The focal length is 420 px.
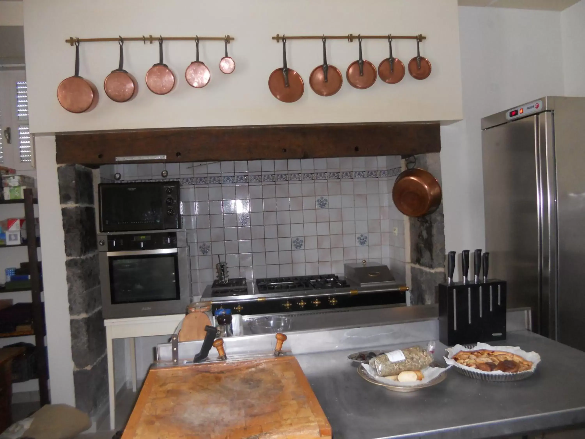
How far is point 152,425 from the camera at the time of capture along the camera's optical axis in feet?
3.45

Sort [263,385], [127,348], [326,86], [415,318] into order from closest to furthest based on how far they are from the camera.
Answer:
[263,385]
[415,318]
[326,86]
[127,348]

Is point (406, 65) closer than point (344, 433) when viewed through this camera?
No

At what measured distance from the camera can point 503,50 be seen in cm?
277

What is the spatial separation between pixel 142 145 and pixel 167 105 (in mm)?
276

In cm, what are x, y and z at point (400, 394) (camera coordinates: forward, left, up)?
(124, -32, -51)

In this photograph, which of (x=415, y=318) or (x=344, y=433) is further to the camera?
(x=415, y=318)

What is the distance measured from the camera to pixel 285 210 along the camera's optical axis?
11.8 ft

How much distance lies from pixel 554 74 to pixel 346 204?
1.75 meters

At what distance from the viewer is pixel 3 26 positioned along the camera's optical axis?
2410mm

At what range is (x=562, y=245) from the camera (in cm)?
215

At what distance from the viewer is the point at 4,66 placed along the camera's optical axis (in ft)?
10.7

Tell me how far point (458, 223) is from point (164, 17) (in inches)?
83.1

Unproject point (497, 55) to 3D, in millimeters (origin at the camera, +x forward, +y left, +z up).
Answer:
(2762, -1341, 1074)

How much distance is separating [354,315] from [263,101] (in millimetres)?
1223

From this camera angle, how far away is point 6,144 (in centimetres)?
332

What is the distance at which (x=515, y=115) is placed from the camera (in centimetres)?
231

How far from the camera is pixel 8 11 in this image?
2.38 metres

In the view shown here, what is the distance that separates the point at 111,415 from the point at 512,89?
3349 millimetres

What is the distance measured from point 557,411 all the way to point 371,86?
1.79 metres

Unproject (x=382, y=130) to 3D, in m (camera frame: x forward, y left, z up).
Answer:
(2.52, -0.54, 0.53)

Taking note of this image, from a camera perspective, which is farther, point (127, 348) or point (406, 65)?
point (127, 348)

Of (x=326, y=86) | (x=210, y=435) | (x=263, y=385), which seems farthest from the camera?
(x=326, y=86)
